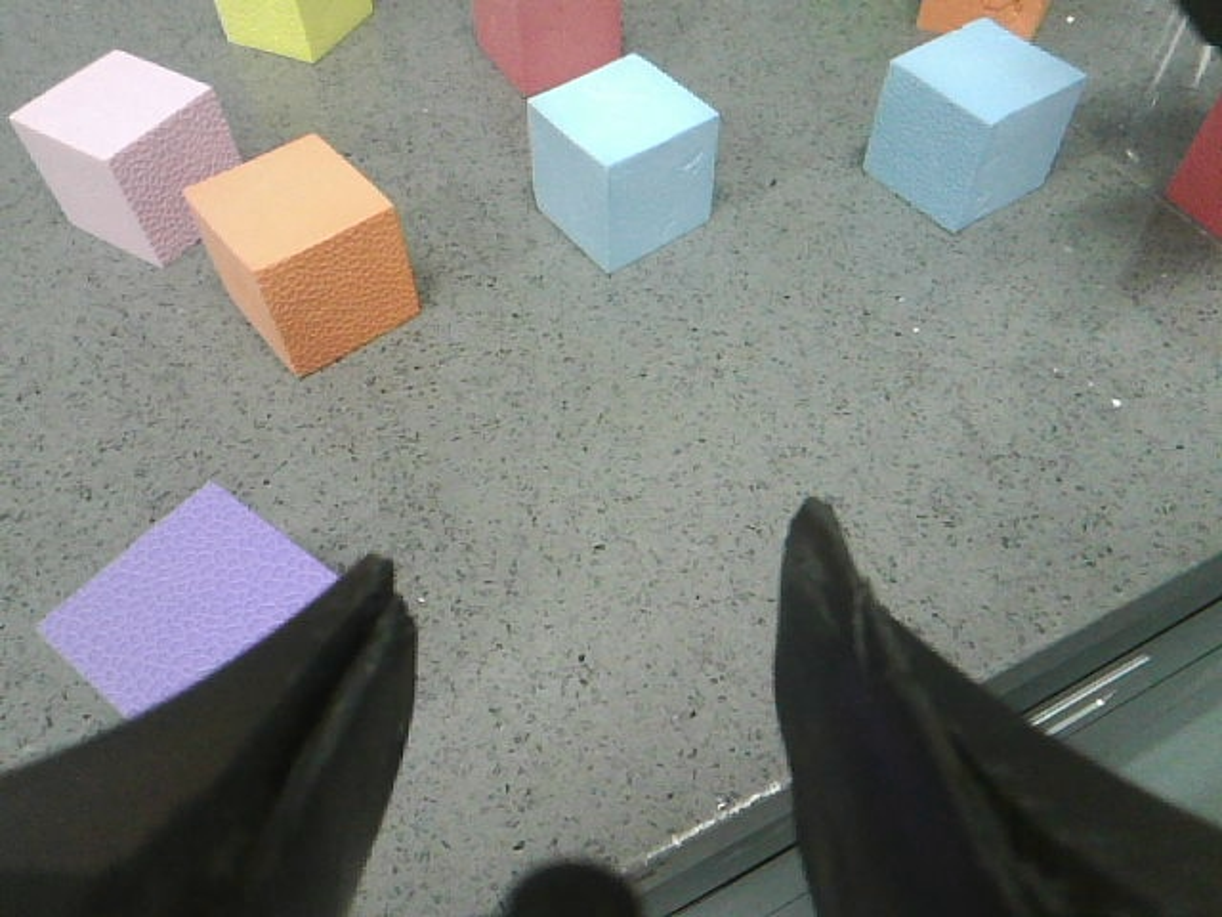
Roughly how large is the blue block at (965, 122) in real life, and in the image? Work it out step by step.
Real size ≈ 9.2 cm
Edge pixels: (886, 78), (1049, 170)
Apparent size = √((1049 - 886)² + (170 - 78)²) = 187 px
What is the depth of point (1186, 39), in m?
0.532
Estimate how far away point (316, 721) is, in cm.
8.8
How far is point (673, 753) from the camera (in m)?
0.289
